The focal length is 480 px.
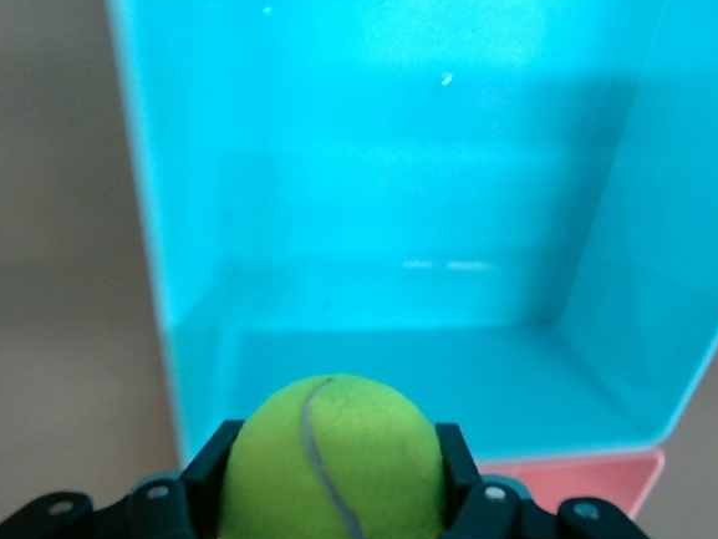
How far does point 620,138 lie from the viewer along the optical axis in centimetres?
26.7

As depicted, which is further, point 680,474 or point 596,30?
point 680,474

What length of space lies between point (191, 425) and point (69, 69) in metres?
0.17

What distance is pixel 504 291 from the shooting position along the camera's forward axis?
31.1cm

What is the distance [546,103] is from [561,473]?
0.25m

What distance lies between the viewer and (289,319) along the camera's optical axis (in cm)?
29.7

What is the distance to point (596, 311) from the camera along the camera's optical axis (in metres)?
0.29

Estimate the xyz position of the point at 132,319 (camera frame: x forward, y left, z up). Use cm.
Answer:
(28.0, 13.0, -2.9)

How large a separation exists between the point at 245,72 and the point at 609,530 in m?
0.22

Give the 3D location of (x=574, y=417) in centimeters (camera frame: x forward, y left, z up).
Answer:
(26.0, -11.9, -8.2)

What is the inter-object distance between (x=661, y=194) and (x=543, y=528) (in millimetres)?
200

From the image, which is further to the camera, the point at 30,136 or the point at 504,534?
the point at 30,136

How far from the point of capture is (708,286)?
0.21m

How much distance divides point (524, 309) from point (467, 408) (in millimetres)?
95

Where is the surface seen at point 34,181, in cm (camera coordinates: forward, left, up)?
(23.6, 15.7, 4.3)

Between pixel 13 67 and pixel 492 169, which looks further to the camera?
pixel 492 169

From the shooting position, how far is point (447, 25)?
0.751 ft

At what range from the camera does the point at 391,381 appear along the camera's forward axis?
0.27 m

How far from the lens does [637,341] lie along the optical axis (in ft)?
0.84

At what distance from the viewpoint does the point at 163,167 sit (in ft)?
0.55

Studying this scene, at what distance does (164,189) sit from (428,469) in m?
0.12

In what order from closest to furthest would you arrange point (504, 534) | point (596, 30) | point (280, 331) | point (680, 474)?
point (504, 534) < point (596, 30) < point (280, 331) < point (680, 474)

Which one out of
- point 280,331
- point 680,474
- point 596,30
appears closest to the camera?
point 596,30
